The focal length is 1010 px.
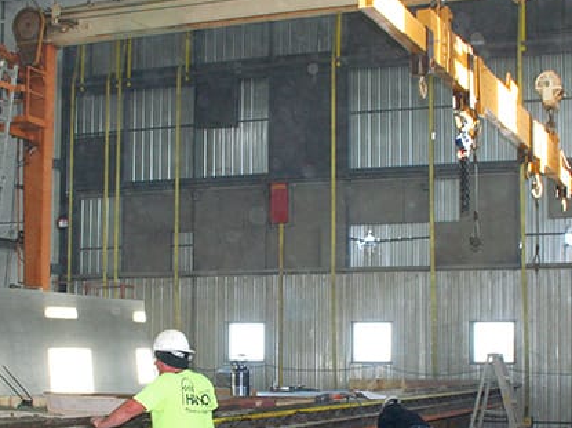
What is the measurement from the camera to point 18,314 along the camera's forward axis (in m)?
13.3

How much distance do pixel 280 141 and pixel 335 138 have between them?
1253 mm

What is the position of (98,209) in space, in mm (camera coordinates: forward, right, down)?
(22659, -4210, -90)

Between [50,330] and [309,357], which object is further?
[309,357]

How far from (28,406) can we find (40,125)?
665 centimetres

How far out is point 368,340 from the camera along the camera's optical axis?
65.9 feet

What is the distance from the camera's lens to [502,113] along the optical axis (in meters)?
11.7

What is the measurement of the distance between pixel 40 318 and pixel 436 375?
28.3ft

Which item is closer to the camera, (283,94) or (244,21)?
(244,21)

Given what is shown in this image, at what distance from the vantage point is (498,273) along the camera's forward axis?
19395mm

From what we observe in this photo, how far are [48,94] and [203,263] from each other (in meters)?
6.85

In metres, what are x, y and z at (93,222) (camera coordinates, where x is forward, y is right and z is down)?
(22.68, -4.34, 0.19)

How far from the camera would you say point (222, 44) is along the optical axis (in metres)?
22.0

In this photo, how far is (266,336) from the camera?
2078cm

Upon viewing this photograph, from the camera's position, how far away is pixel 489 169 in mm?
19680

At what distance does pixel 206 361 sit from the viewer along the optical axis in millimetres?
21056

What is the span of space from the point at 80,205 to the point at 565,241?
10628 mm

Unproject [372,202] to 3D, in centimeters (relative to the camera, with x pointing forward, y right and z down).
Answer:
(2041, 175, -22)

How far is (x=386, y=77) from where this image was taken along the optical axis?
2077 centimetres

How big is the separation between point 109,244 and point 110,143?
2264 mm

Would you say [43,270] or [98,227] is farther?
[98,227]
